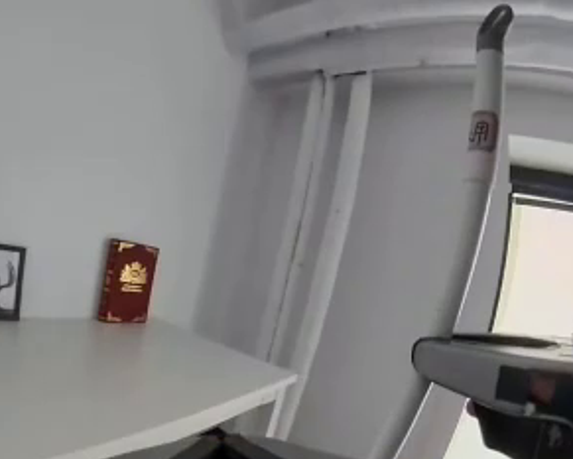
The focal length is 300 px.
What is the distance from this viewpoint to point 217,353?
2.593 ft

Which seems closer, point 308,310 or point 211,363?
point 211,363

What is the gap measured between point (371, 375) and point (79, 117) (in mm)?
1417

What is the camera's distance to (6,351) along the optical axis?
382 mm

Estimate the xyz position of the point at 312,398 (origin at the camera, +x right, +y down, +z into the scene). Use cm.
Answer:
(14.6, 76.5, 124.8)

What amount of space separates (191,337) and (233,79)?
3.702 feet

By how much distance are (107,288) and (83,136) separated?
469mm

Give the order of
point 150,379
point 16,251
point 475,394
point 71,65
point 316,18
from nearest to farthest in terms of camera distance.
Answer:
1. point 475,394
2. point 150,379
3. point 16,251
4. point 71,65
5. point 316,18

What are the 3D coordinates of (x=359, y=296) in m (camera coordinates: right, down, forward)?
(0.321, 0.282, 1.291)

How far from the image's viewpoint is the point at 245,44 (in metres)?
1.249

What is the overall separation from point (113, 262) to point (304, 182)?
82.1 centimetres

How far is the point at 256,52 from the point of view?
1396mm

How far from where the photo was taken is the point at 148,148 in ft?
3.092

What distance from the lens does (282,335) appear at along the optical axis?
3.814 feet

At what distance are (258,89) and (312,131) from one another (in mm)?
417

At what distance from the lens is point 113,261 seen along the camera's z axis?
807mm

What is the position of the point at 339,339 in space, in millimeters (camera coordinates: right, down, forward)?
(247, 476, 1275)

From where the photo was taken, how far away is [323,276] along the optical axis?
1148 millimetres

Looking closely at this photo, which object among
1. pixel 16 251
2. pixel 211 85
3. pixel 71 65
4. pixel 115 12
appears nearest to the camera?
pixel 16 251

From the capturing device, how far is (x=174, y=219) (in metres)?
1.073

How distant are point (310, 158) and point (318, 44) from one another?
0.507 metres

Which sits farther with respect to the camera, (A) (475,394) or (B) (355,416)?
(B) (355,416)

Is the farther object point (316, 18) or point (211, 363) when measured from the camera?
point (316, 18)
